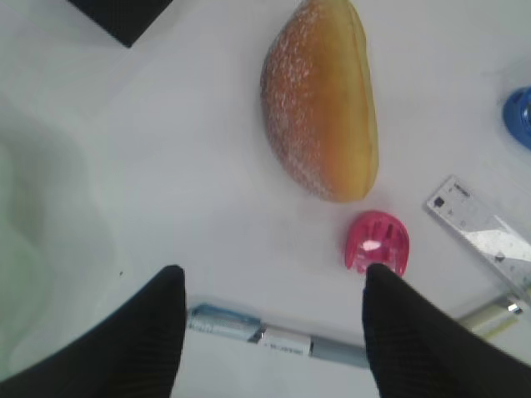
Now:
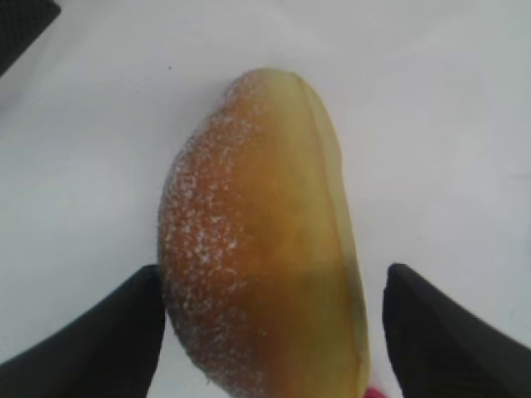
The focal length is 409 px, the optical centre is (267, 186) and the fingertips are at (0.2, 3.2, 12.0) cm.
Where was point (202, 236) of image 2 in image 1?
[291, 68]
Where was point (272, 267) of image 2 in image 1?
[326, 85]
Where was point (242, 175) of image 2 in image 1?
[312, 38]
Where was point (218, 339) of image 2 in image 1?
[298, 122]
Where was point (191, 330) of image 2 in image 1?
[284, 117]
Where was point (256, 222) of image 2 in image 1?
[318, 62]
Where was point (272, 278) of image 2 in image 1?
[327, 90]
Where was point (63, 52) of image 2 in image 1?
out of view
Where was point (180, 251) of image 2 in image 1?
[280, 76]
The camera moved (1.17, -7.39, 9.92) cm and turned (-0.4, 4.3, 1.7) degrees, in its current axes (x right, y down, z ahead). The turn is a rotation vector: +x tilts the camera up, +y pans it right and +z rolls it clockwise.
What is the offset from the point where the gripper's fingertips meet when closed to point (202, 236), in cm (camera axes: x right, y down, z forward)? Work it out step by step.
Match in image 1: (291, 68)
Lens distortion: small
With the camera's turn undone = (291, 68) rotated by (0.4, -4.3, -1.7) degrees = (257, 65)
Shift in y = 65 - 236 = -171 px
Pixels from centre = 65 - 186 = -121 px
Depth = (focal length × move down - pixels from centre × move ahead) / shift = (409 × (-7.39) - (-121) × 9.92) / (-171) = (-3022.51 - (-1200.32)) / (-171) = -1822.19 / (-171) = 10.7 cm
Right of the camera = (x - centre x) × depth / focal length = (202 - 267) × 10.7 / 409 = -1.7 cm
Down from the camera = (y - centre y) × depth / focal length = (236 - 186) × 10.7 / 409 = 1.3 cm
Offset = (right, down, depth) - fingertips = (-1.7, 1.3, 10.7) - (0.2, 3.2, 12.0) = (-1.9, -1.9, -1.3) cm
Would the fingertips close on that exact spot? no
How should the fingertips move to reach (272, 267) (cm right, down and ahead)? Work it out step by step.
Match in image 1: (326, 85)
Lens distortion: small
With the camera's turn undone = (326, 85) rotated by (0.4, -4.3, -1.7) degrees = (292, 82)
Shift in y = 82 - 267 = -185 px
Pixels from centre = 82 - 186 = -104 px
Depth = (focal length × move down - pixels from centre × move ahead) / shift = (409 × (-7.39) - (-104) × 9.92) / (-185) = (-3022.51 - (-1031.68)) / (-185) = -1990.83 / (-185) = 10.8 cm
Right of the camera = (x - centre x) × depth / focal length = (272 - 267) × 10.8 / 409 = 0.1 cm
Down from the camera = (y - centre y) × depth / focal length = (267 - 186) × 10.8 / 409 = 2.1 cm
Offset = (right, down, depth) - fingertips = (0.1, 2.1, 10.8) - (0.2, 3.2, 12.0) = (-0.1, -1.1, -1.2) cm
Would the fingertips close on that exact spot? maybe
